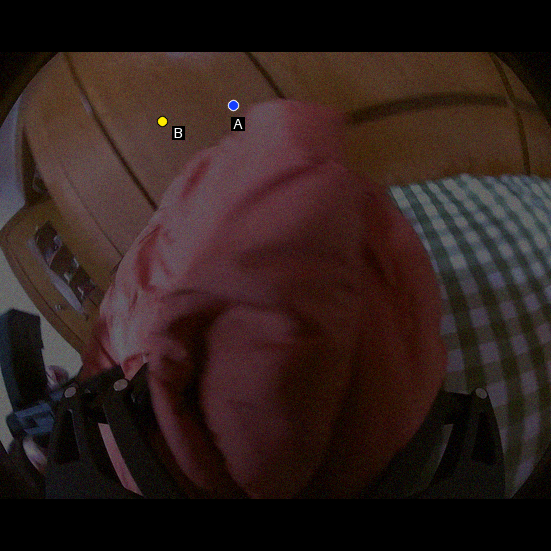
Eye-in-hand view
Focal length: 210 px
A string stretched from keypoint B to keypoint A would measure 6.3 inches.
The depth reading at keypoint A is 9.8 inches.
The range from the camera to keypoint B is 11.1 inches.
